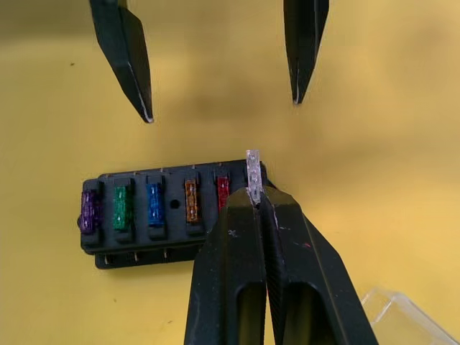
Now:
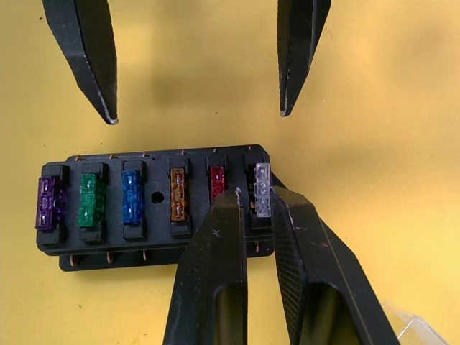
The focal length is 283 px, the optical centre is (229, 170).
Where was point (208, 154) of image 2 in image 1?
[214, 167]
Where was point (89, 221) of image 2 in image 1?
[122, 224]
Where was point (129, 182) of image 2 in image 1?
[152, 192]
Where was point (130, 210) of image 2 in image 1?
[154, 214]
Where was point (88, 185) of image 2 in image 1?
[120, 196]
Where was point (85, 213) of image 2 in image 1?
[119, 218]
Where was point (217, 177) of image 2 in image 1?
[222, 185]
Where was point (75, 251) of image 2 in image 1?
[111, 250]
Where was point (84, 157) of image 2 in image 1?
[113, 175]
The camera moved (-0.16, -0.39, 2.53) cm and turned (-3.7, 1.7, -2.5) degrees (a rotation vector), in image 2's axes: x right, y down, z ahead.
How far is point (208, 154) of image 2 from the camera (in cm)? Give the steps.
In image 1: (214, 167)
Lens distortion: small
With the camera's turn undone = (214, 167) rotated by (3.7, -1.7, 2.5) degrees = (206, 148)
Disparity in y = 148 - 154 = -6 px, too small to triangulate
Depth ≈ 12.0 cm
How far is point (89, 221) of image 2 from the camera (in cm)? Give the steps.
In image 1: (122, 224)
Lens distortion: small
With the camera's turn undone = (122, 224) rotated by (3.7, -1.7, 2.5) degrees = (112, 201)
Disparity in x = 112 - 89 = 23 px
Pixels from centre = 112 - 229 = -117 px
Depth = (focal length · move right - pixels from centre · move ahead) / disparity = (283 · (-0.16) - (-117) · 2.53) / 23 = (-45.28 - (-296.01)) / 23 = 250.73 / 23 = 10.9 cm
